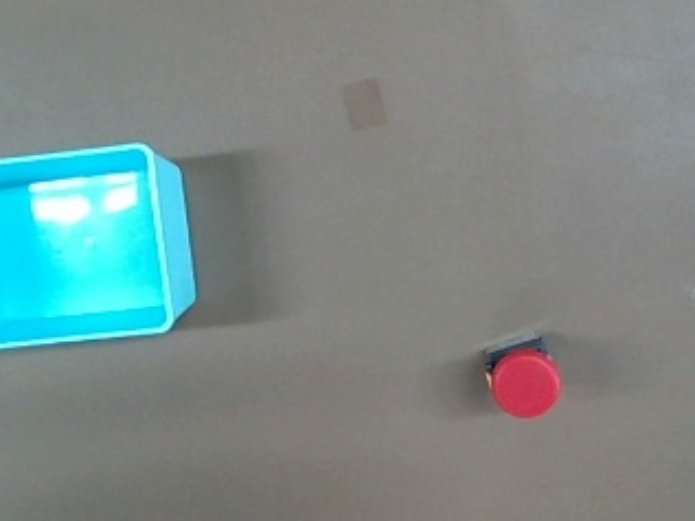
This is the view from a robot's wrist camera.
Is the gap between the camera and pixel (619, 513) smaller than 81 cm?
Yep.

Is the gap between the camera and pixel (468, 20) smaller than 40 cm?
Nope.

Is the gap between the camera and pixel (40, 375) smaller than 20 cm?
Nope.

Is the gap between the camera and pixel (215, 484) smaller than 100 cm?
Yep.

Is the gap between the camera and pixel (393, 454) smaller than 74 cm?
Yep.

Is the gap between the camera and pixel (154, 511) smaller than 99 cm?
Yep.

